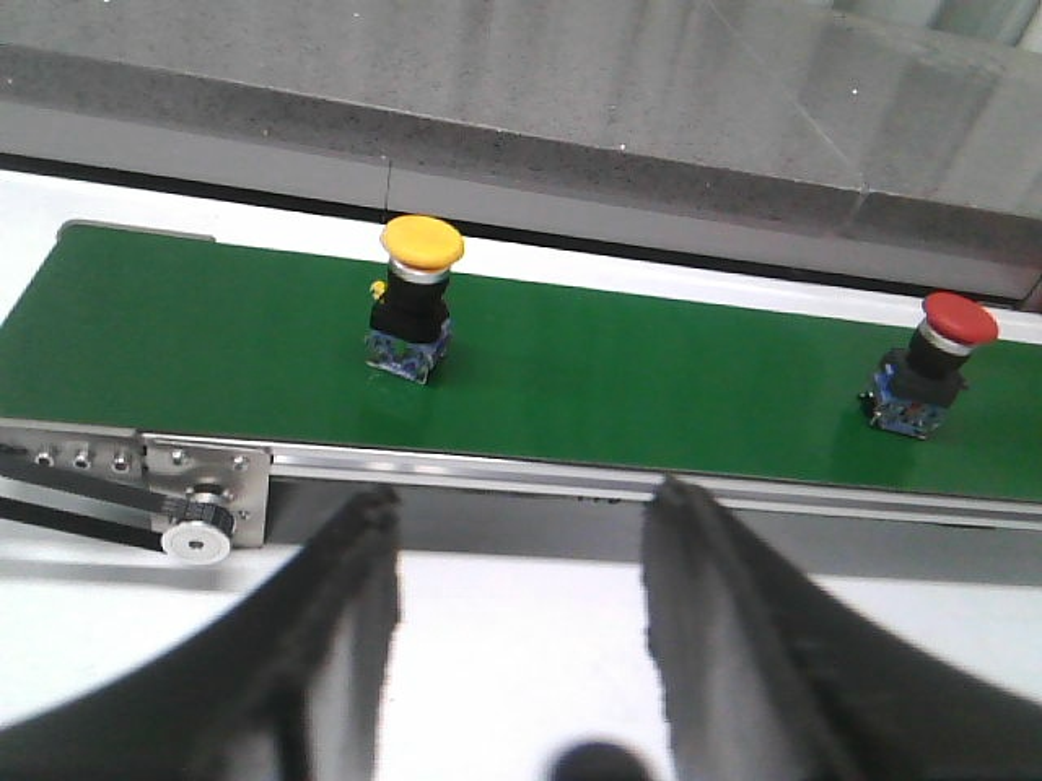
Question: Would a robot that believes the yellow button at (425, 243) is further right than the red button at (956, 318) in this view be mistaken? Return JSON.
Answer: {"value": "yes"}

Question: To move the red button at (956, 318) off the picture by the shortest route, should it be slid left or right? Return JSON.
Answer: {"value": "right"}

